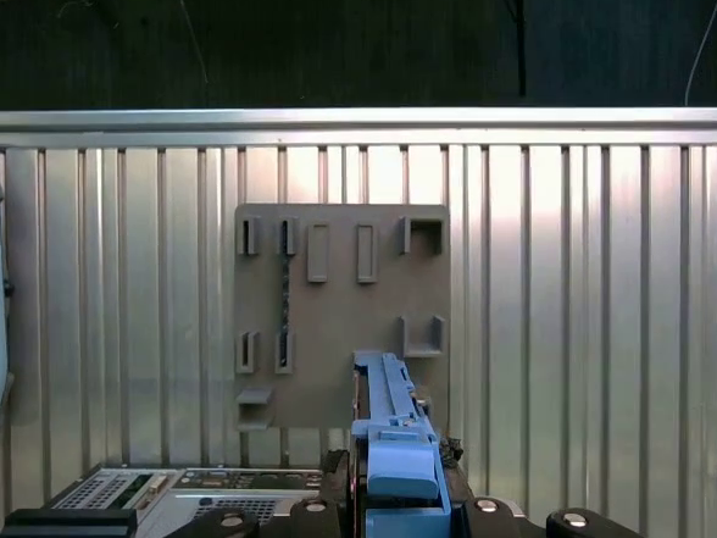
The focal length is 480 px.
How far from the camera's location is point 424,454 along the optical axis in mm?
125

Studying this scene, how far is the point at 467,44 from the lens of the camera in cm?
128.7

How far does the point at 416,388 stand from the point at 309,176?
0.753 ft

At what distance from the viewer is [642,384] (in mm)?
474

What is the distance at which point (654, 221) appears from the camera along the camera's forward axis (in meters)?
0.471

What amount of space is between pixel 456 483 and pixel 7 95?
1.608m

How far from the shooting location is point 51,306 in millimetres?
473

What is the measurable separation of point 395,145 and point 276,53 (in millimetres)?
972

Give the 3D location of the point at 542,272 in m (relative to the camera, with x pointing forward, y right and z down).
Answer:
(0.473, 0.181, 0.004)

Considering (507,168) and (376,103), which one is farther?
(376,103)

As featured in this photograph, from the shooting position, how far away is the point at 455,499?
0.119m

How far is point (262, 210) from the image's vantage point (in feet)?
1.519

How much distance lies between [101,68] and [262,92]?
441 millimetres

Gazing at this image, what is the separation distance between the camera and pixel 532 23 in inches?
50.64

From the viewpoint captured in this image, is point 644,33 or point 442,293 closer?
point 442,293

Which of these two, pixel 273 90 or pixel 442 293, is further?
pixel 273 90

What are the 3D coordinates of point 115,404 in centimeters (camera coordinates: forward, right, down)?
(47.4, -24.1, 13.4)

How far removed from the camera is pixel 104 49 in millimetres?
1292

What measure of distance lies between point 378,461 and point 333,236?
35.0cm

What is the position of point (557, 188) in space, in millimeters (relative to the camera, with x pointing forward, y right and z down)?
(471, 196, -79)

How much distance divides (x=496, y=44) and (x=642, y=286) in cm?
102.8
